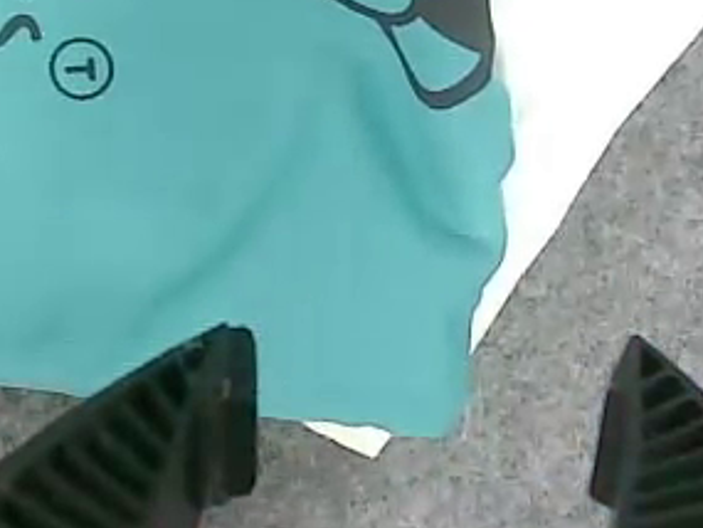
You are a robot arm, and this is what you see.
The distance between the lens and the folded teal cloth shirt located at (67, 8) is 20 centimeters.
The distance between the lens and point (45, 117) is 20 centimeters.
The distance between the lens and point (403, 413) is 22 centimeters.
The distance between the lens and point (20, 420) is 27 centimeters.
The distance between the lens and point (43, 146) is 21 centimeters.
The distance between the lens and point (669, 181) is 26 centimeters.
